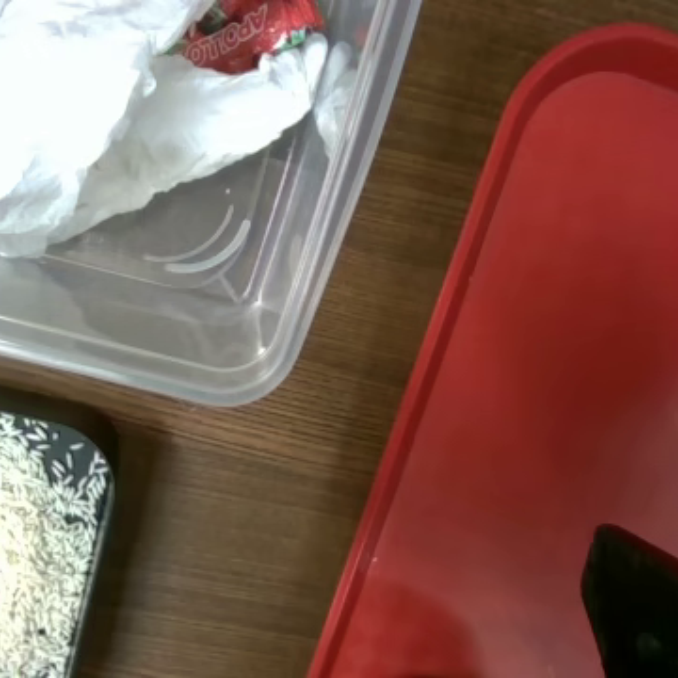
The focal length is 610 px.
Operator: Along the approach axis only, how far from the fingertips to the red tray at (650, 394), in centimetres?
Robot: About 16 centimetres along the axis.
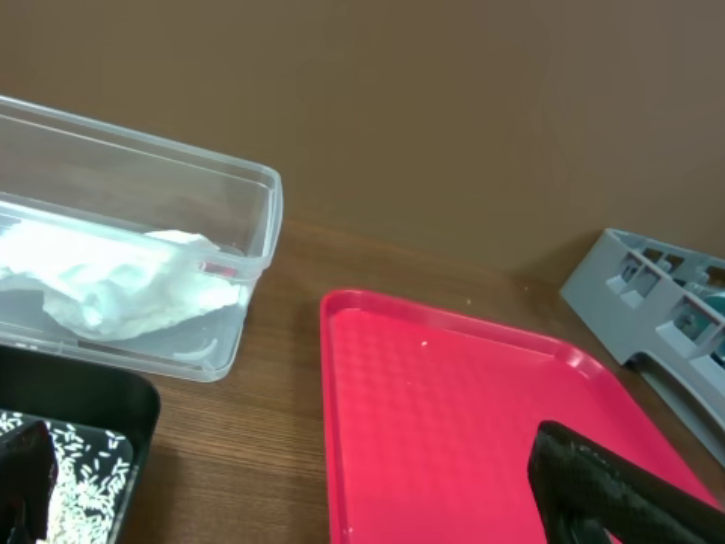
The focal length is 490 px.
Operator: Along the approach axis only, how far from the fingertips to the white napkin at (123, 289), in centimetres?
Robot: About 21 centimetres along the axis.
